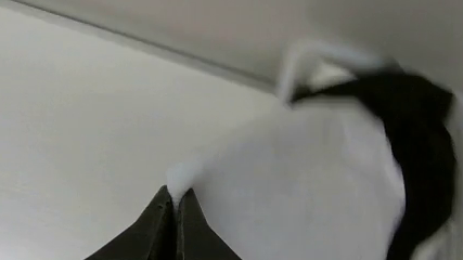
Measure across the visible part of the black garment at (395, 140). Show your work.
Physical size ≈ 22.2 cm
Edges: (359, 72), (442, 226)
Size in the image = √((442 - 359)² + (226 - 72)²) = 175 px
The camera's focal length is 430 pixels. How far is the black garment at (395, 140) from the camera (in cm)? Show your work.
Depth = focal length · physical size / size in the image = 430 · 22.2 / 175 = 54.5 cm
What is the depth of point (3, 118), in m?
0.592
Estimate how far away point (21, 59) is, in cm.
64.0
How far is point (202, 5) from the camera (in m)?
0.578
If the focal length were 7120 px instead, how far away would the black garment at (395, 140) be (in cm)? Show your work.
Depth = focal length · physical size / size in the image = 7120 · 22.2 / 175 = 903.2 cm
